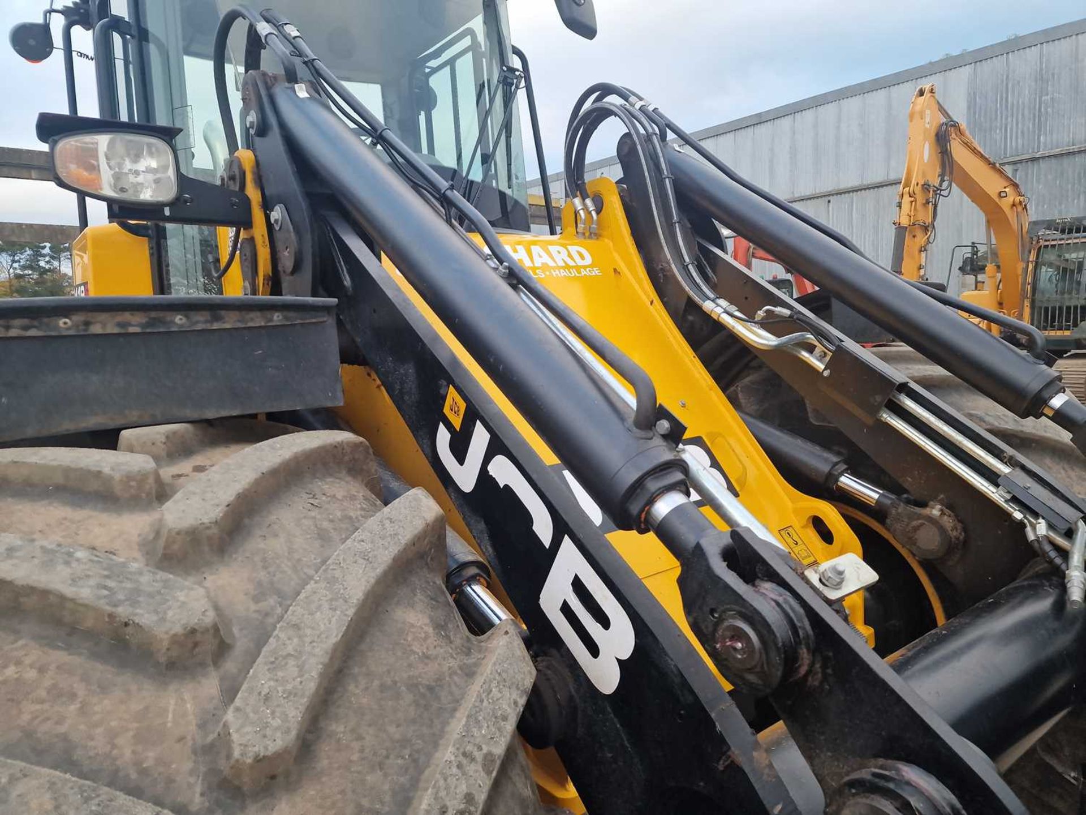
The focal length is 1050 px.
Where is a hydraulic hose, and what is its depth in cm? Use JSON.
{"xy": [486, 232], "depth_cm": 194.2}
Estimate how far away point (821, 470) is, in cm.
259.2
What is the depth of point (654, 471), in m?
1.545
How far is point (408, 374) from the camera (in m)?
1.995
